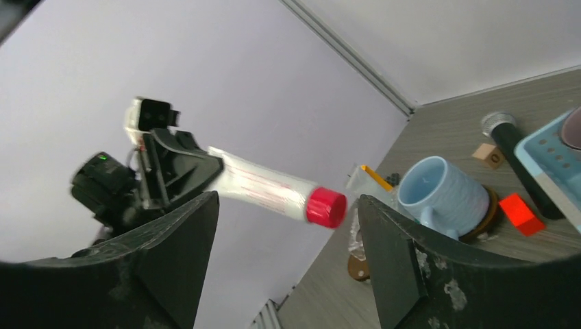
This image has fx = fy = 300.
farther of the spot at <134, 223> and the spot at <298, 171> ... spot at <298, 171>
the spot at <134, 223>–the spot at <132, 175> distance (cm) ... 6.3
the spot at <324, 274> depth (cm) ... 72.0
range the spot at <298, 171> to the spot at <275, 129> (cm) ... 13.9
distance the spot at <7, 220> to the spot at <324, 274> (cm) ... 77.6
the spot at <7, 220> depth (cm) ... 70.9
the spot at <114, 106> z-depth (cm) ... 75.6
